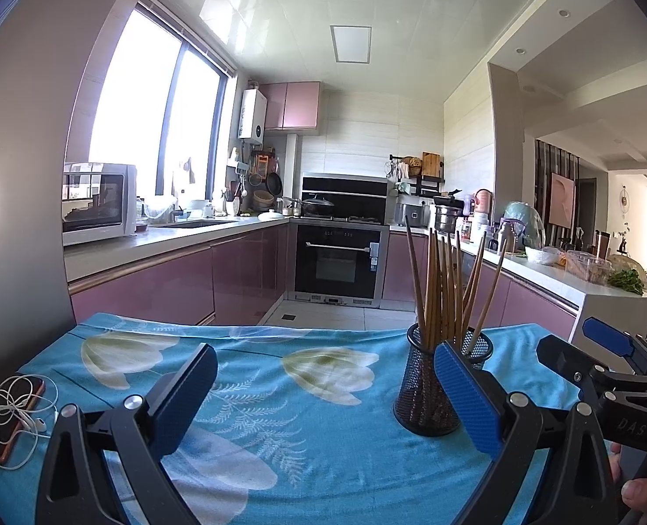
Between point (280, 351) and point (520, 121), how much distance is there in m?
2.228

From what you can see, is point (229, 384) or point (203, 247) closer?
point (229, 384)

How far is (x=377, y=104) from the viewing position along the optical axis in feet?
8.824

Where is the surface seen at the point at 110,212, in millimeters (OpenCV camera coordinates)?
(-696, -168, 665)

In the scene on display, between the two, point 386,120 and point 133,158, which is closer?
point 133,158

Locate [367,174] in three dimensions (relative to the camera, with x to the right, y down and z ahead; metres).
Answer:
(0.494, -0.980, 2.878)

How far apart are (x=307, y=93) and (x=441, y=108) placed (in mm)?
1572

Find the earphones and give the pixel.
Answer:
[7, 406]

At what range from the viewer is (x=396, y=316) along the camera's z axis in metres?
2.406

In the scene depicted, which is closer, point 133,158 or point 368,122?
point 133,158

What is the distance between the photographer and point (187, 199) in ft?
5.456

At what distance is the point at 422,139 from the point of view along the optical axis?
2720mm

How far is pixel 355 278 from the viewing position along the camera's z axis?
2538 mm

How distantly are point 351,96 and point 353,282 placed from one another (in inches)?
83.42

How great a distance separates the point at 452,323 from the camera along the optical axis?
263mm

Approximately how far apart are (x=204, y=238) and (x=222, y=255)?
0.190m

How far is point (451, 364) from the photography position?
93mm

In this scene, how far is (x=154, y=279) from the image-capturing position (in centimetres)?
73.6
